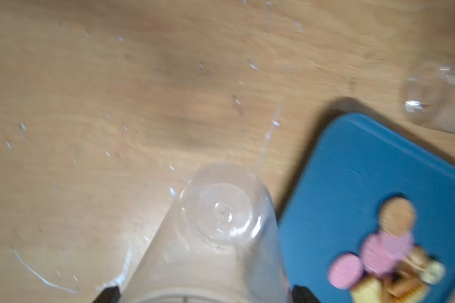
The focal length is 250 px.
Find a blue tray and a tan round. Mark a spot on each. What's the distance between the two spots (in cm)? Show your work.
Blue tray: at (366, 165), depth ≈ 27.0 cm
Tan round: at (396, 211), depth ≈ 28.8 cm
Difference in the image plane ≈ 6.9 cm
Depth difference = 28.8 - 27.0 = 1.8 cm
Straight-line distance = √(difference in the image plane² + depth difference²) = √(6.9² + 1.8²) = 7.1 cm
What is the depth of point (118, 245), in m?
0.235
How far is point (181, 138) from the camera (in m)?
0.221
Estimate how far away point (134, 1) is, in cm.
18.7
